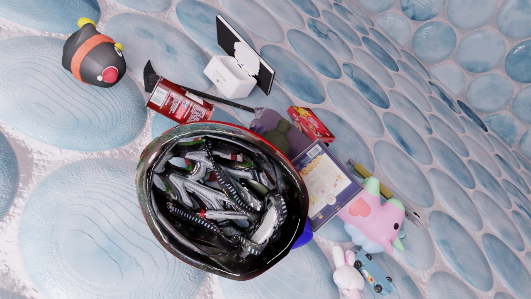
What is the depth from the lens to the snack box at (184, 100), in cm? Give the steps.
Opposite edges: (152, 91), (209, 120)
Actual span parallel to the image plane ≈ 12.8 cm
Apparent span = √((209 - 152)² + (120 - 91)²) = 64 px
Focal length ≈ 380 px
Depth = focal length · actual span / apparent span = 380 · 12.8 / 64 = 76.0 cm
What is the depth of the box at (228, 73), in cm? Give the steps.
Opposite edges: (217, 89), (256, 53)
Actual span parallel to the image plane ≈ 12.9 cm
Apparent span = √((256 - 217)² + (89 - 53)²) = 53 px
Depth = focal length · actual span / apparent span = 380 · 12.9 / 53 = 92.5 cm
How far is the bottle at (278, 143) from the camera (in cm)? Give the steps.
Opposite edges: (283, 119), (261, 195)
Actual span parallel to the image plane ≈ 16.0 cm
Apparent span = √((283 - 261)² + (195 - 119)²) = 79 px
Depth = focal length · actual span / apparent span = 380 · 16.0 / 79 = 77.0 cm
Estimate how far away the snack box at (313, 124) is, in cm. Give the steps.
Opposite edges: (292, 105), (326, 143)
Actual span parallel to the image plane ≈ 14.3 cm
Apparent span = √((326 - 292)² + (143 - 105)²) = 51 px
Depth = focal length · actual span / apparent span = 380 · 14.3 / 51 = 106.5 cm
